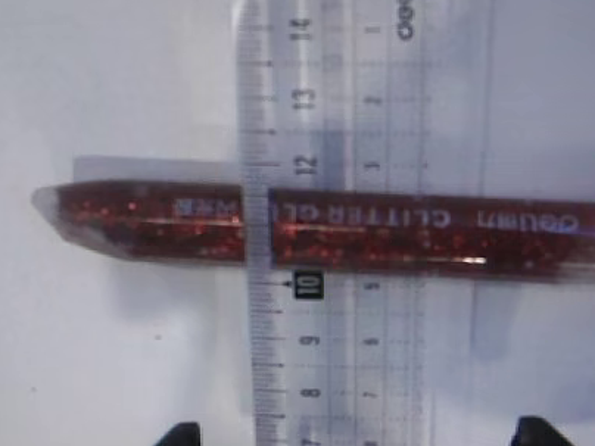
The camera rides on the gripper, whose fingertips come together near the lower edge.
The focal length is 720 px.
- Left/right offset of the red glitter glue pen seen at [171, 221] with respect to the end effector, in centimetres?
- The sideways correction needed to align the end effector with the red glitter glue pen seen at [171, 221] is 3.0 cm to the left.
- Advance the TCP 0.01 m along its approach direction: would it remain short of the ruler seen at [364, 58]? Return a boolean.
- true
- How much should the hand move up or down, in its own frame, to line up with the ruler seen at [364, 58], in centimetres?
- The up/down offset of the ruler seen at [364, 58] from the tool axis, in the end effector's frame, is 5.8 cm up.
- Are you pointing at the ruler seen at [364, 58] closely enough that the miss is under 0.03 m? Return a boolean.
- false
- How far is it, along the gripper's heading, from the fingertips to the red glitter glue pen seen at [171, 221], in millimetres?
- The gripper's remaining advance to be level with the red glitter glue pen seen at [171, 221] is 19 mm.
